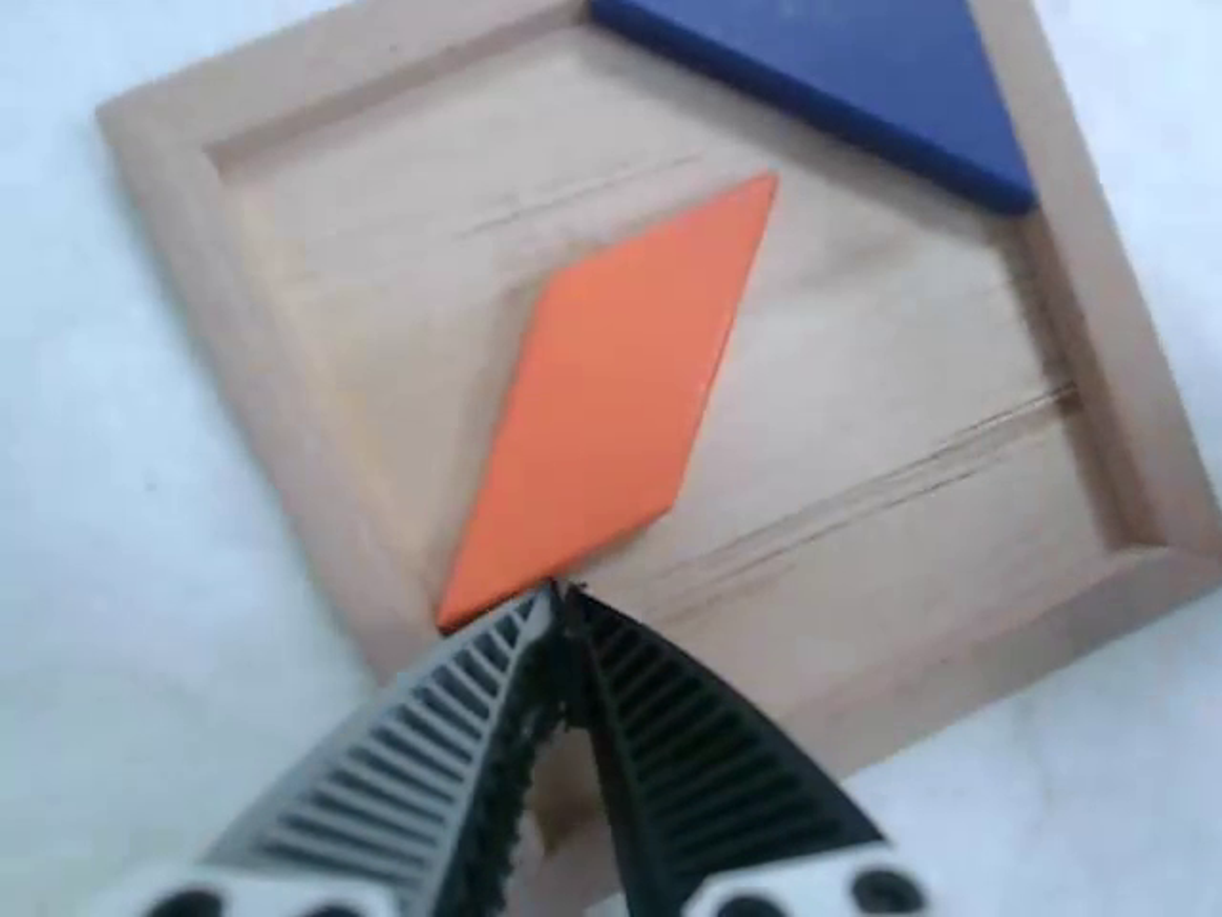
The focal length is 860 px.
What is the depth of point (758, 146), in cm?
13.6
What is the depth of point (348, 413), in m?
0.13
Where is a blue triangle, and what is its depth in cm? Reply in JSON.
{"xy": [841, 65], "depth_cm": 13.1}
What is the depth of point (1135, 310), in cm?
13.3
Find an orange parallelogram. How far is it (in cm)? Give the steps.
Position in the image: (611, 392)
Opposite edges: (515, 372), (697, 432)
Size in the image = √((697 - 515)² + (432 - 372)²) = 192 px
Real size ≈ 2.9 cm
Distance = focal length × real size / size in the image = 860 × 2.9 / 192 = 13.0 cm
